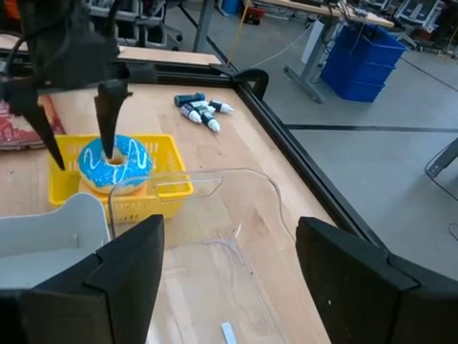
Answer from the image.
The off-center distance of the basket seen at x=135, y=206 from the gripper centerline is 80 mm to the left.
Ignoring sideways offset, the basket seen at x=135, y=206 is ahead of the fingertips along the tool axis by 202 mm.
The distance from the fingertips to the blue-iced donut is 249 mm.
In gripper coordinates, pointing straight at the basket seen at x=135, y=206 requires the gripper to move down.
